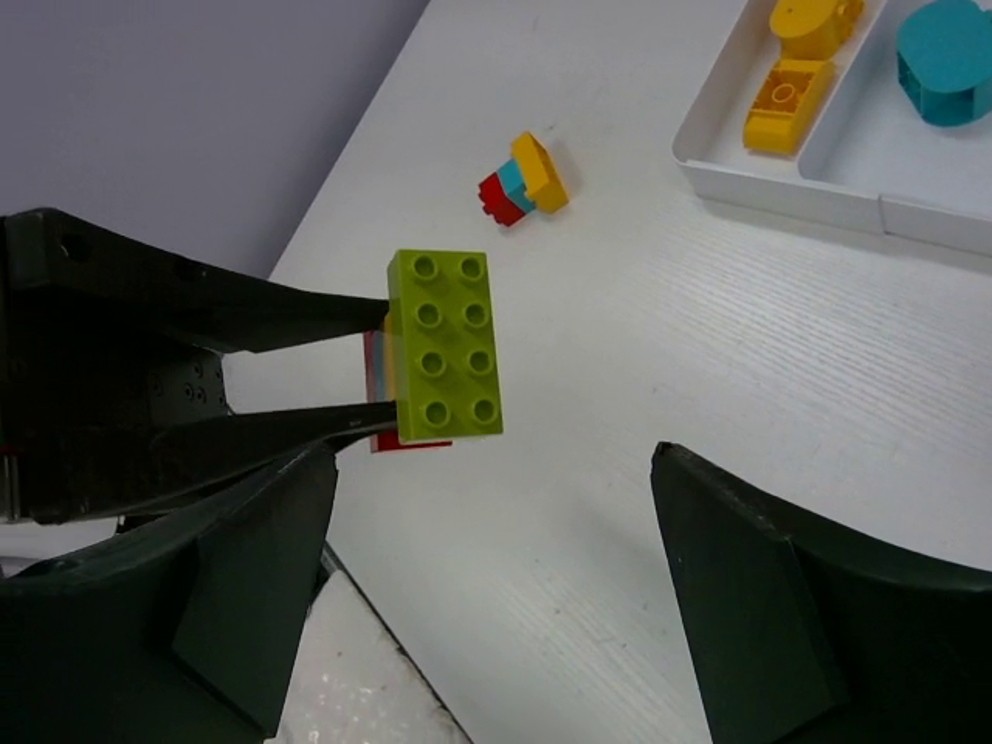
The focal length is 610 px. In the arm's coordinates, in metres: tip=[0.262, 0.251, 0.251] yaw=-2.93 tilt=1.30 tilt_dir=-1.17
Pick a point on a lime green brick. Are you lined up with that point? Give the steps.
Lime green brick: pixel (442, 340)
Where the gripper would land if it went straight down: (752, 545)
Error right in the picture ≈ -0.034 m
Error up in the picture ≈ 0.047 m
Picture right, in the arm's axes = (cos(yaw), sin(yaw)) = (cos(-2.93), sin(-2.93)) = (-0.978, -0.210)
Picture up, in the arm's axes = (-sin(yaw), cos(yaw)) = (0.210, -0.978)
Move = error right * picture right + error up * picture up = -0.034 * (-0.978, -0.210) + 0.047 * (0.210, -0.978) = (0.043, -0.039) m
Goal = tip + move = (0.262, 0.251) + (0.043, -0.039) = (0.305, 0.212) m
Distance to move = sqrt(0.043^2 + (-0.039)^2) = 0.058 m
Lined up (within 0.02 m)? 0.058 >= 0.02, so no
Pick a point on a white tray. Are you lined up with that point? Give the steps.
White tray: pixel (873, 169)
Where the gripper would land if it went straight down: (752, 545)
Error right in the picture ≈ 0.103 m
Error up in the picture ≈ 0.207 m
Picture right, in the arm's axes = (cos(yaw), sin(yaw)) = (cos(-2.93), sin(-2.93)) = (-0.978, -0.210)
Picture up, in the arm's axes = (-sin(yaw), cos(yaw)) = (0.210, -0.978)
Move = error right * picture right + error up * picture up = 0.103 * (-0.978, -0.210) + 0.207 * (0.210, -0.978) = (-0.057, -0.224) m
Goal = tip + move = (0.262, 0.251) + (-0.057, -0.224) = (0.205, 0.027) m
Distance to move = sqrt((-0.057)^2 + (-0.224)^2) = 0.231 m
Lined up (within 0.02 m)? 0.231 >= 0.02, so no
